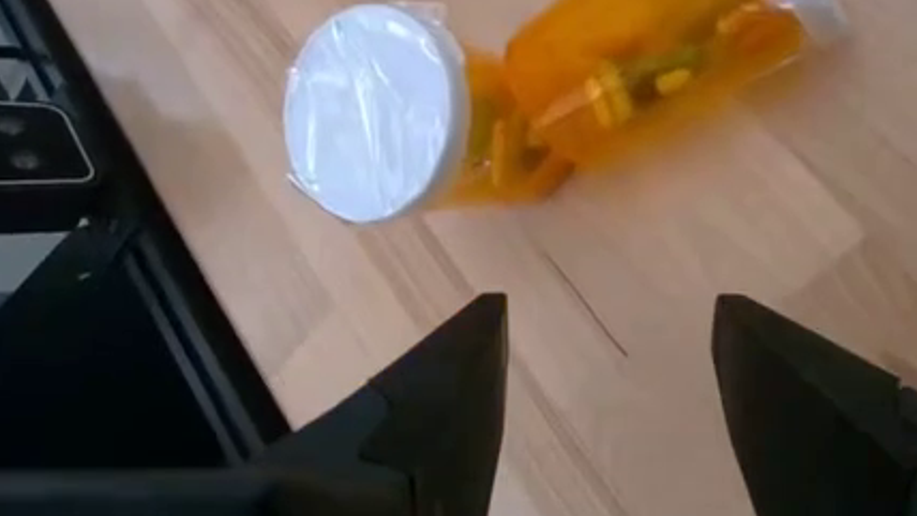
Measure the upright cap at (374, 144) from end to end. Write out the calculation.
Physical size ≈ 4.3 cm
Endpoints: (374, 5), (374, 221)
Apparent size = 221 − 5 = 216 px
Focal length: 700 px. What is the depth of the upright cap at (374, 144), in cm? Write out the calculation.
Distance = focal length × physical size ÷ apparent size = 700 × 4.3 ÷ 216 = 13.9 cm
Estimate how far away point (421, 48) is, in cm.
13.4
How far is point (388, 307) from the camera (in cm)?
22.2
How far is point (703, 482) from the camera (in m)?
0.176
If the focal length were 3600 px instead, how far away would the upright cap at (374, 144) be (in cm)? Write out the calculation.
Distance = focal length × physical size ÷ apparent size = 3600 × 4.3 ÷ 216 = 71.7 cm
